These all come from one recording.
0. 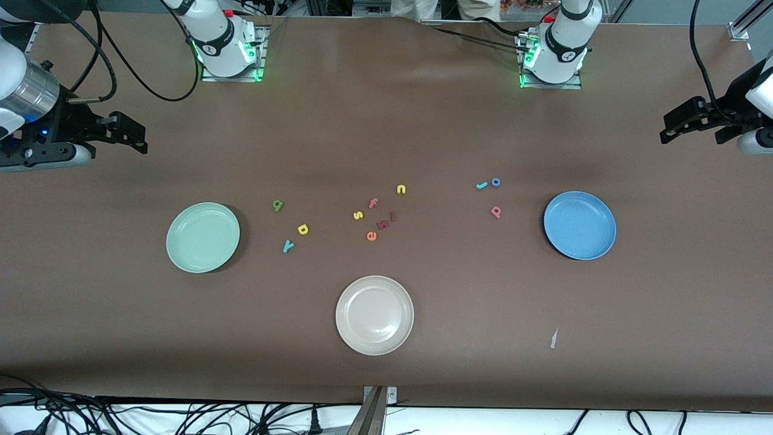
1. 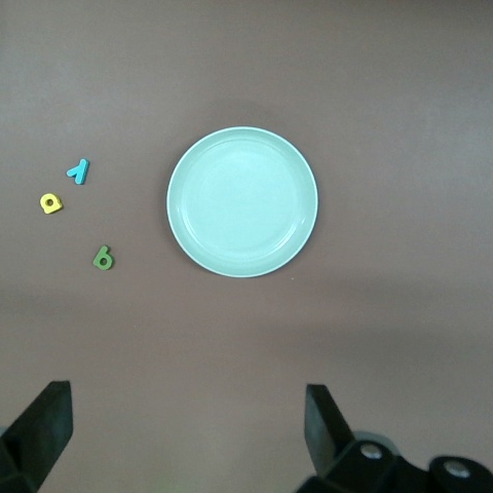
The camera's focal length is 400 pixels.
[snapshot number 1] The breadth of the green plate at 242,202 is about 20 cm.
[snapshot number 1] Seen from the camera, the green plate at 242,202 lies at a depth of 54 cm.
